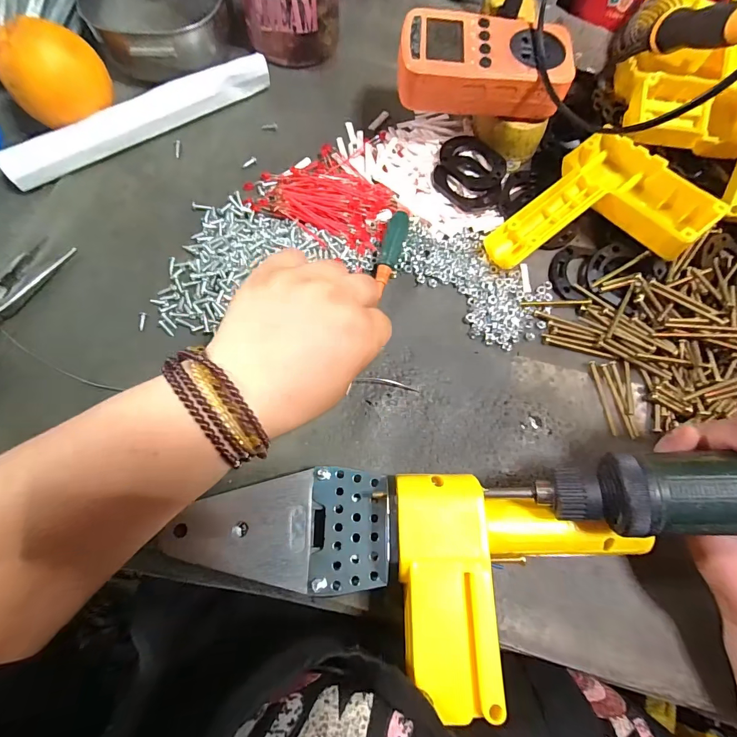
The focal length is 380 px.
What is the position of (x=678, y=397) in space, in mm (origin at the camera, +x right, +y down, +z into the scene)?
(225, 21, 274)

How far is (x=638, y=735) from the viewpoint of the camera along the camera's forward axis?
0.19 meters

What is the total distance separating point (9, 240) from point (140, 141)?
0.428ft

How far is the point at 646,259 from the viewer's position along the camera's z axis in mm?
304

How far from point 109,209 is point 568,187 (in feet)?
1.21

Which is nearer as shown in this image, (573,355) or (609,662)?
(609,662)

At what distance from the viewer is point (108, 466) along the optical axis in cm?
15.9

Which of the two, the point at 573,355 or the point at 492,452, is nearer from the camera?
the point at 492,452

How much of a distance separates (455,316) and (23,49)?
363 millimetres

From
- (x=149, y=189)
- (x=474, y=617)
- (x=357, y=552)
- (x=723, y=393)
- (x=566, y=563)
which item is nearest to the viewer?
(x=474, y=617)

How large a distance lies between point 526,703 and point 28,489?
0.830 feet

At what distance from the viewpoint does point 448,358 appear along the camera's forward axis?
0.28 m

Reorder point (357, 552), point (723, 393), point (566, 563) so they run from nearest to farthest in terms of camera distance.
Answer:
point (357, 552) → point (566, 563) → point (723, 393)

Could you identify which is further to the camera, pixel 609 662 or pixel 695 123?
pixel 695 123

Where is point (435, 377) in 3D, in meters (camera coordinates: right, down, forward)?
(0.049, 0.007, 0.280)

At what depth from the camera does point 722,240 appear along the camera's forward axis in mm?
310

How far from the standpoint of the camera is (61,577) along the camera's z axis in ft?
0.51

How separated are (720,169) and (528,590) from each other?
404 millimetres

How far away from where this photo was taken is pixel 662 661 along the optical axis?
0.23 m

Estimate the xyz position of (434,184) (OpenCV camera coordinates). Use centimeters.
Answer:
(5.5, -15.4, 32.3)

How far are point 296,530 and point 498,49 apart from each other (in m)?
0.36

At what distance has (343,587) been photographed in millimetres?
206

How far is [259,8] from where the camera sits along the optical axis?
34.4cm
